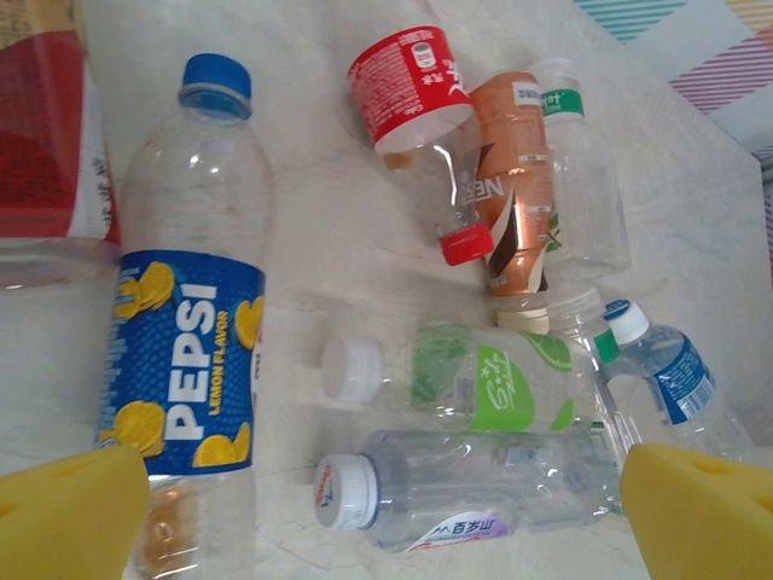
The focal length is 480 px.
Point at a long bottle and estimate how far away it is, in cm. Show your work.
Location: (419, 489)
Endpoints: (465, 434), (465, 541)
Span in the image = 541 - 434 = 107 px
True span ≈ 4.9 cm
Depth = focal length * true span / span in the image = 480 * 4.9 / 107 = 22.0 cm
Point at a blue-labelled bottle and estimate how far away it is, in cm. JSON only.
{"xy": [658, 355], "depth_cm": 33.0}
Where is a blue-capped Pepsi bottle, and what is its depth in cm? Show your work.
Location: (184, 351)
Endpoints: (114, 313), (261, 320)
Span in the image = sqrt((261 - 114)^2 + (320 - 313)^2) = 147 px
True span ≈ 5.2 cm
Depth = focal length * true span / span in the image = 480 * 5.2 / 147 = 17.0 cm
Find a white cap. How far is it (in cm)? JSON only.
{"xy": [344, 477], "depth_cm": 20.6}
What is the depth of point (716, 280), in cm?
50.8
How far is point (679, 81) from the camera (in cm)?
54.6
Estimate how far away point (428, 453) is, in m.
0.227
